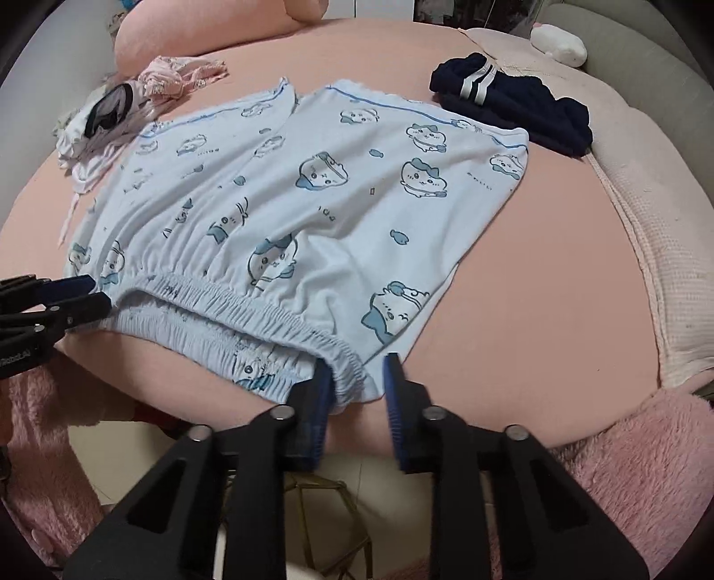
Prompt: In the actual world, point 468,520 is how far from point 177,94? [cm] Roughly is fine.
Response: 66 cm

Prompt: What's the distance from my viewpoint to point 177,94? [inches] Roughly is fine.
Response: 14 in

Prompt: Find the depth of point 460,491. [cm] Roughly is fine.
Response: 5 cm

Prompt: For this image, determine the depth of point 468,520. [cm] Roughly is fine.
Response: 4 cm

